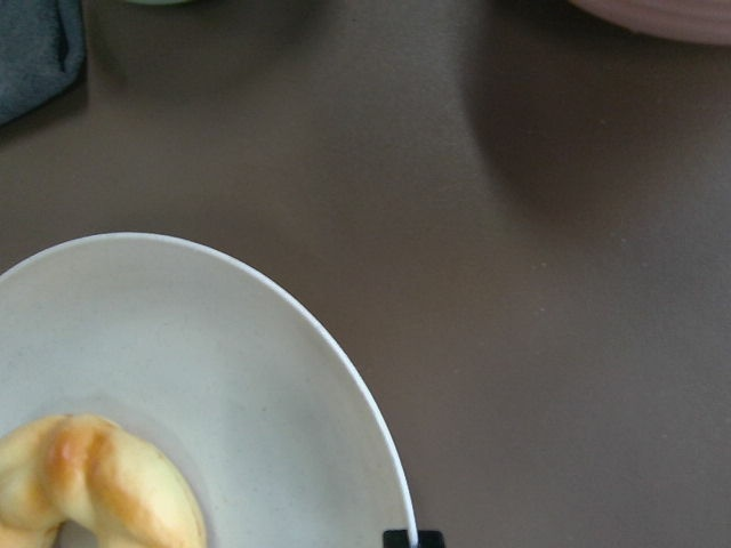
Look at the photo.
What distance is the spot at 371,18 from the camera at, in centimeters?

21.2 cm.

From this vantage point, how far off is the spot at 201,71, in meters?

0.229 m.

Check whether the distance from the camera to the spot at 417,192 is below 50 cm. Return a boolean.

True

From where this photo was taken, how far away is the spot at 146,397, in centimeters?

19.8 cm.

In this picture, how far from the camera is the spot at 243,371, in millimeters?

187 mm.

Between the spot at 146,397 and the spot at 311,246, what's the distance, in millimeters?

84 mm.

